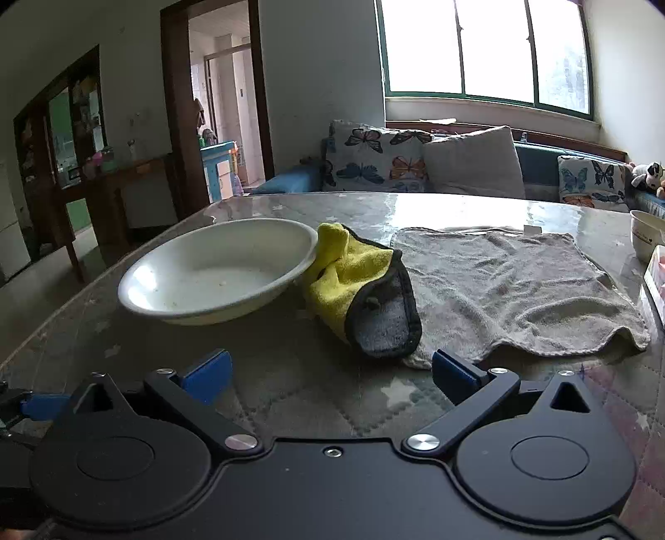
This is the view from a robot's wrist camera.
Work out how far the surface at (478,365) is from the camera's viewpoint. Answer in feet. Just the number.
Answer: 0.7
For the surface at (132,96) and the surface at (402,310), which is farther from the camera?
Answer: surface at (132,96)
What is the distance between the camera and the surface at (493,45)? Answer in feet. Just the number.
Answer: 6.0
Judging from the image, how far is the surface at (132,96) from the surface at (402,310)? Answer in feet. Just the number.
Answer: 9.2
